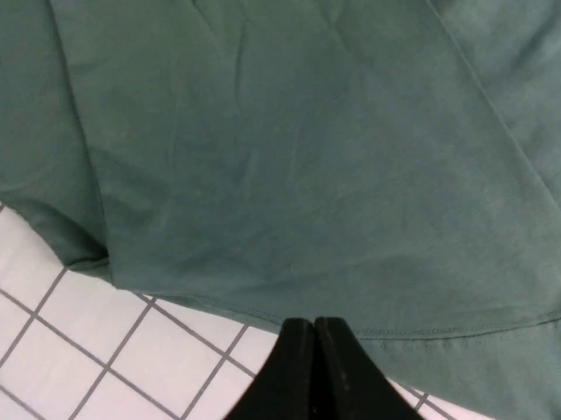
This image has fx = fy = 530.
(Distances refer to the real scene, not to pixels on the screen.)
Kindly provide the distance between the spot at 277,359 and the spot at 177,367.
8 inches
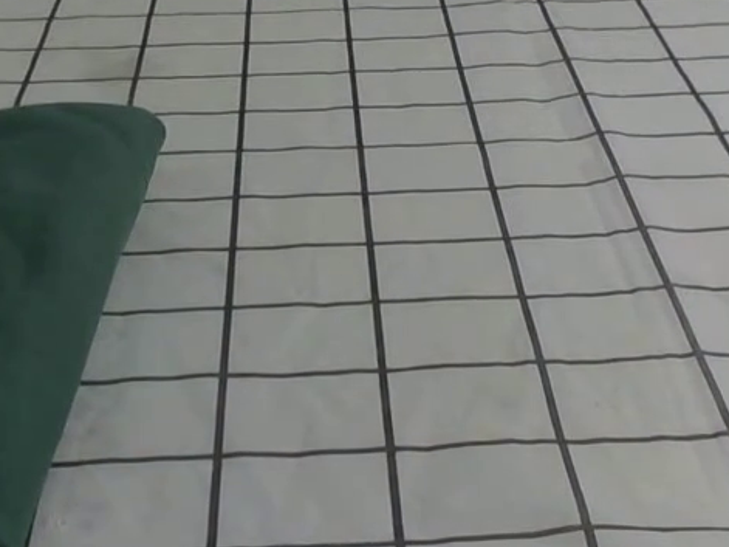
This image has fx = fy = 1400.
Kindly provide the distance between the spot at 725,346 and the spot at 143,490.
7 inches
